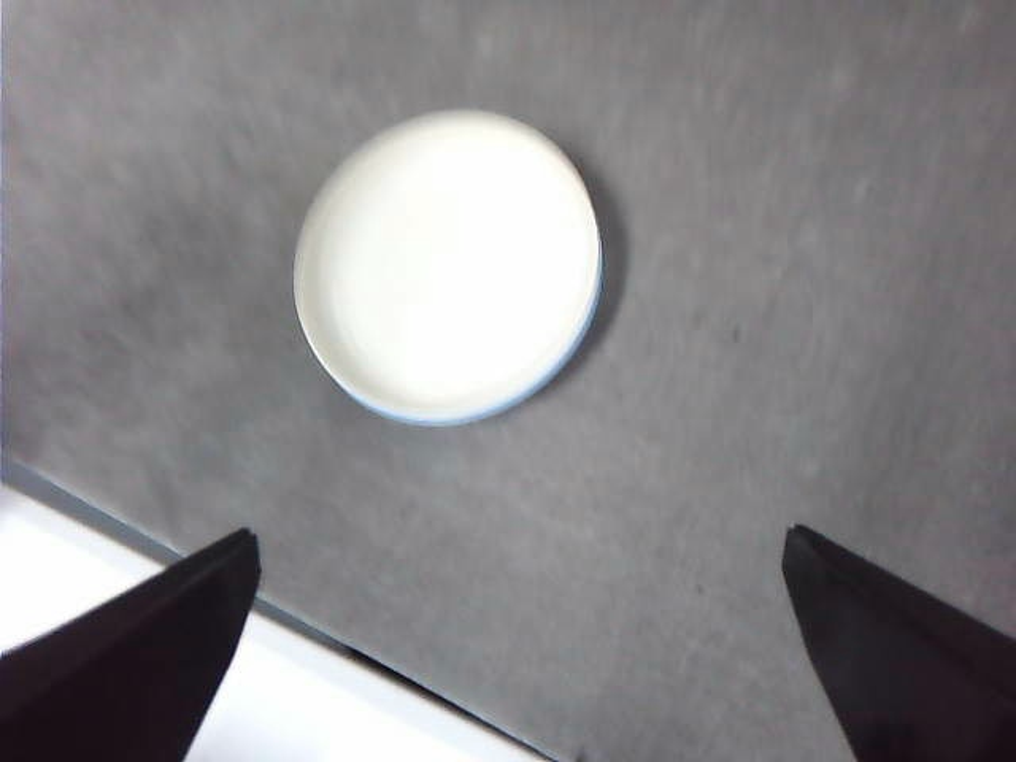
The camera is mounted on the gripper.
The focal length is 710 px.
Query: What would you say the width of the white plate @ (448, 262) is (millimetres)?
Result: I'd put it at 206 millimetres.
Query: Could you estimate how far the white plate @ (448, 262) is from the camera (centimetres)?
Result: Around 48.1 centimetres.
